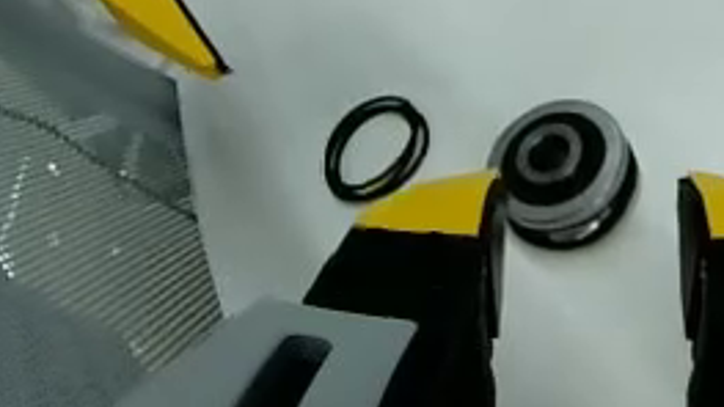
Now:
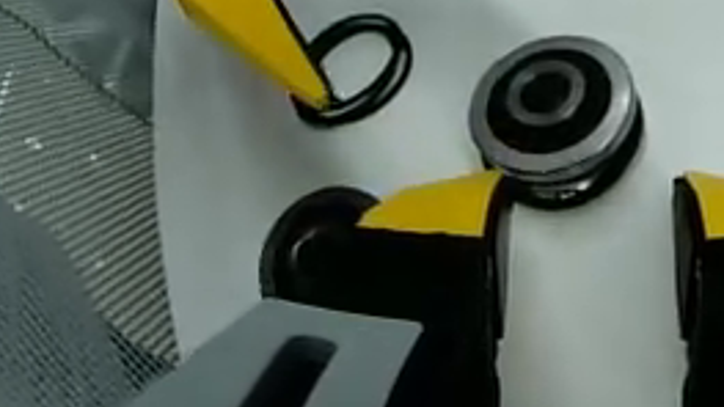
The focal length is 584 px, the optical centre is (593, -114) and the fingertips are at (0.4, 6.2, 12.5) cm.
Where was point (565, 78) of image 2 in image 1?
[565, 139]
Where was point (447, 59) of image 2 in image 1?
[459, 127]
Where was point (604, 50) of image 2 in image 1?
[596, 111]
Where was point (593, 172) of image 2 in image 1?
[594, 218]
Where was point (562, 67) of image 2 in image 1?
[562, 129]
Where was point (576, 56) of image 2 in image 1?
[573, 118]
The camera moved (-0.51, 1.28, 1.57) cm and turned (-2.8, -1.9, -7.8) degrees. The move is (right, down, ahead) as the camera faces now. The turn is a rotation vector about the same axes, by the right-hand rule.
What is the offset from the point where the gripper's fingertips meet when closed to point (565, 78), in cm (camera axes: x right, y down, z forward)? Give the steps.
Match in image 1: (565, 139)
Lens distortion: too large to triangulate
Depth: about 13.4 cm
Right of the camera: about -0.7 cm
Down from the camera: about 4.6 cm
Offset = (right, down, depth) - fingertips = (-0.7, 4.6, 13.4) - (0.4, 6.2, 12.5) = (-1.1, -1.6, 0.9) cm
If I closed now, would that point be between the fingertips? maybe
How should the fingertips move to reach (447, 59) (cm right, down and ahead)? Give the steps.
Match in image 1: (459, 127)
Lens distortion: too large to triangulate
Depth: about 17.5 cm
Right of the camera: about -4.6 cm
Down from the camera: about 5.5 cm
Offset = (right, down, depth) - fingertips = (-4.6, 5.5, 17.5) - (0.4, 6.2, 12.5) = (-5.0, -0.7, 5.0) cm
If I closed now, would that point be between the fingertips? no
